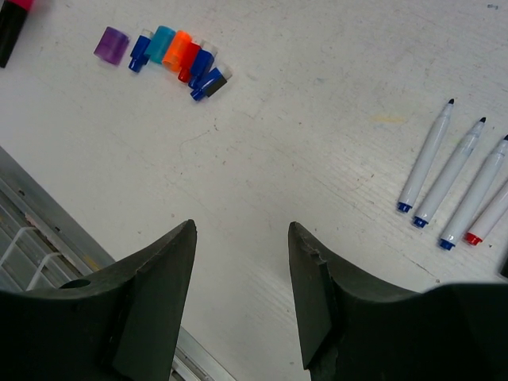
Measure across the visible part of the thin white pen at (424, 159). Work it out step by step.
Actual size ≈ 8.8 cm
Endpoints: (402, 211), (451, 99)
Size in the image = √((451 − 402)² + (211 − 99)²) = 122 px
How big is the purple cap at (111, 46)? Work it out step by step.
Actual size ≈ 3.1 cm
Endpoints: (105, 60), (119, 32)
Size in the image = √((119 − 105)² + (60 − 32)²) = 31 px
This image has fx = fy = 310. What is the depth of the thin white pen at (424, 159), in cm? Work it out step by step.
Distance from the camera = focal length × actual size ÷ size in the image = 310 × 8.8 ÷ 122 = 22.4 cm
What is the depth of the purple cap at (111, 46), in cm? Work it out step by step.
Distance from the camera = focal length × actual size ÷ size in the image = 310 × 3.1 ÷ 31 = 31.0 cm
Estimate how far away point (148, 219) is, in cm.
28.5
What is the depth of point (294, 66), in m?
0.261
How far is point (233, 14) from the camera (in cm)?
28.4
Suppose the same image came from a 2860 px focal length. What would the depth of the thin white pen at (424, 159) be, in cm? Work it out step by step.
Distance from the camera = focal length × actual size ÷ size in the image = 2860 × 8.8 ÷ 122 = 206.3 cm
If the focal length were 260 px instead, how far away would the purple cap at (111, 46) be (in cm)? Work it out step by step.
Distance from the camera = focal length × actual size ÷ size in the image = 260 × 3.1 ÷ 31 = 26.0 cm
